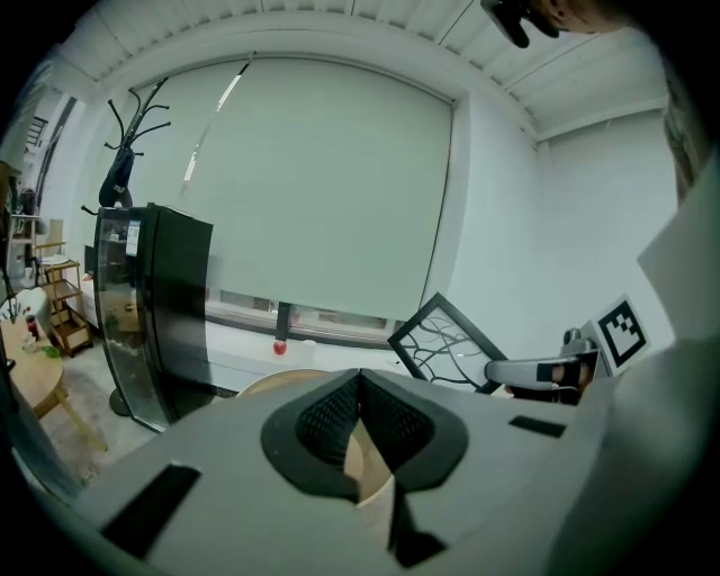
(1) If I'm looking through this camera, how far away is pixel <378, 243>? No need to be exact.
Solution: It's roughly 100 cm from the lens.
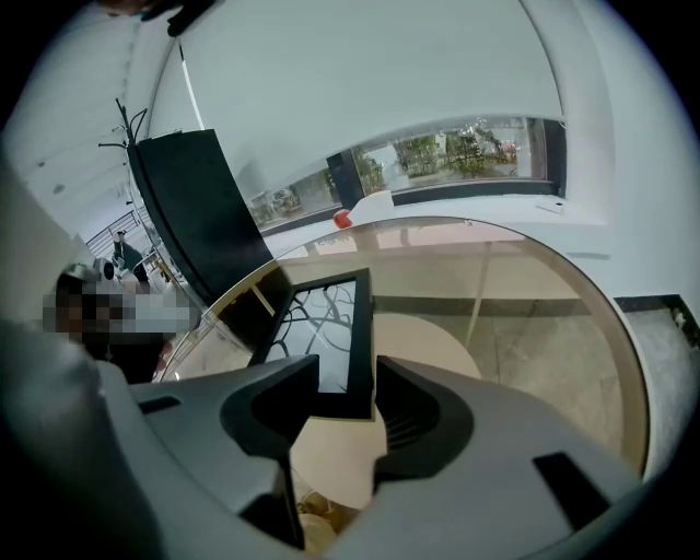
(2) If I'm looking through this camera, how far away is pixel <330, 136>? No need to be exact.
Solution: It's roughly 52 cm from the lens.
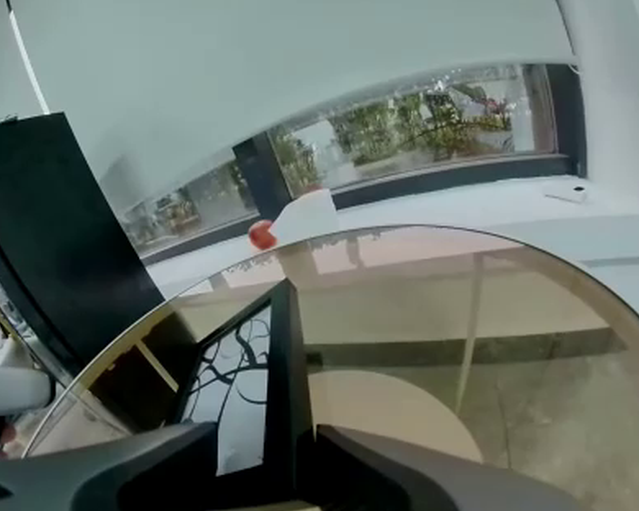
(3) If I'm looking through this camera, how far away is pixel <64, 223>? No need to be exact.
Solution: It's roughly 46 cm from the lens.
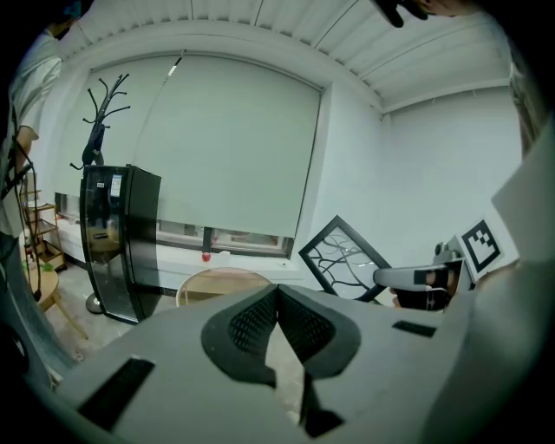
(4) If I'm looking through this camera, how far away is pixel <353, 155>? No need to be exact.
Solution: It's roughly 125 cm from the lens.
